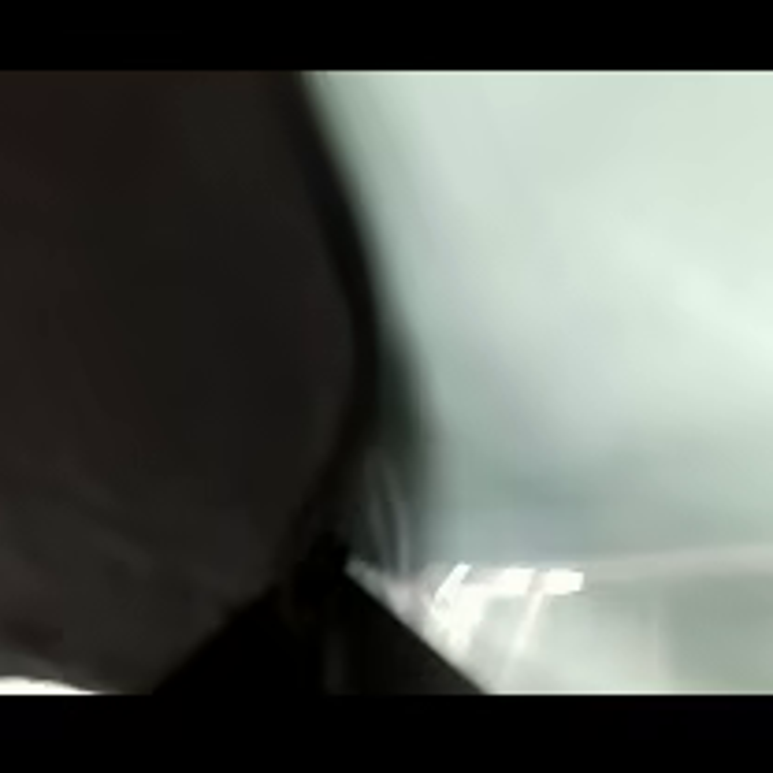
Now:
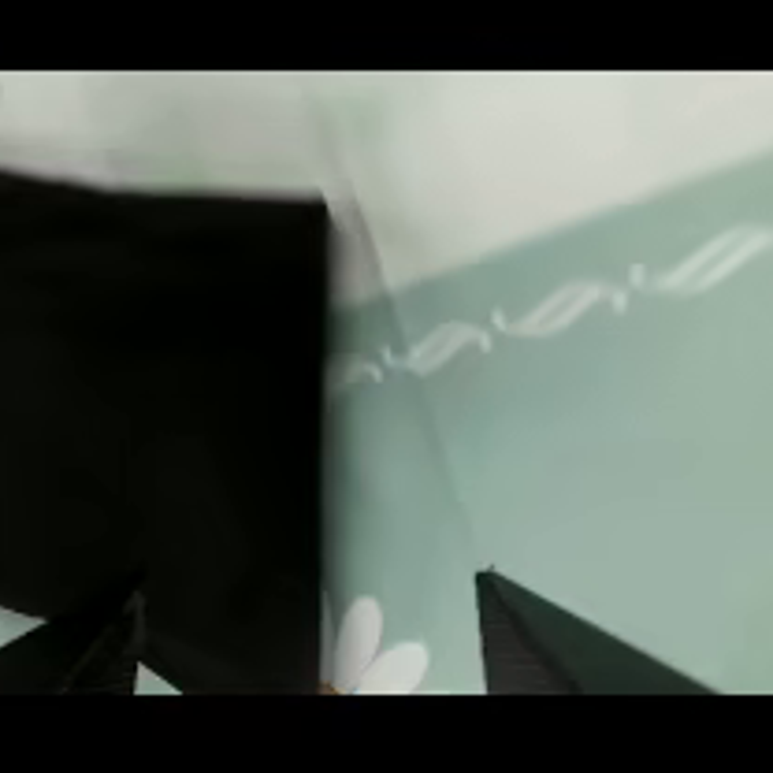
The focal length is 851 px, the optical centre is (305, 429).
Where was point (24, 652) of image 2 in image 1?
on the gripper
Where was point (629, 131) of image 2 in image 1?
out of view
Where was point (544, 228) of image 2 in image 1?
out of view
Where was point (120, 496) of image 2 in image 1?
out of view
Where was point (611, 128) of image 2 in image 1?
out of view
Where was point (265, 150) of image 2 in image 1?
out of view
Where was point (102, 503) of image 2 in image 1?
out of view
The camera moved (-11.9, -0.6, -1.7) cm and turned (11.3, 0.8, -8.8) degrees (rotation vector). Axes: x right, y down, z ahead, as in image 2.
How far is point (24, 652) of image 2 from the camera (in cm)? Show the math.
Same point in image 1: it moves with the camera, so can't triangulate
Depth ≈ 14.6 cm
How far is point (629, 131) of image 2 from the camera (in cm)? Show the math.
Same point in image 1: out of view, so can't triangulate
Depth ≈ 18.8 cm
